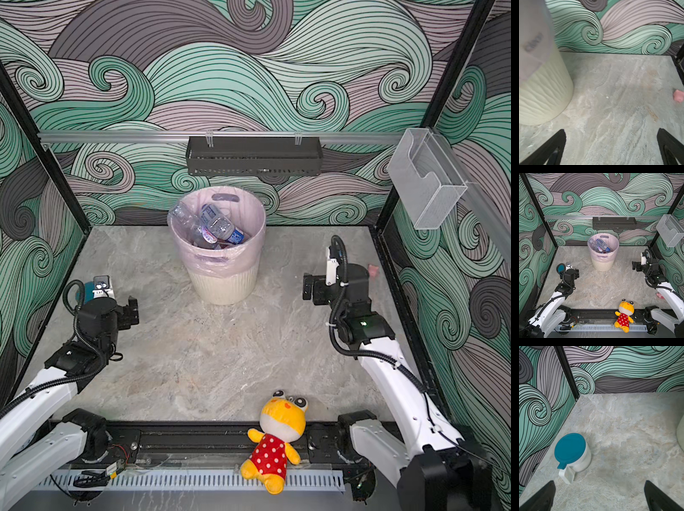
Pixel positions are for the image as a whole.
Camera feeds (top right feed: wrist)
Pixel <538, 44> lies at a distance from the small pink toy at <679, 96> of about 43.2 cm.
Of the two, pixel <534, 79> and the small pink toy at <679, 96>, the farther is the small pink toy at <679, 96>.
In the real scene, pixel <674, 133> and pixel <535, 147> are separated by 42.4 cm, point to point.
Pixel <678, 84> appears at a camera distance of 36.1 cm.
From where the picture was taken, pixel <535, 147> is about 30.1 cm away.
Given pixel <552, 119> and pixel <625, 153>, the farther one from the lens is pixel <552, 119>.
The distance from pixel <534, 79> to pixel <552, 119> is 18.5 cm.
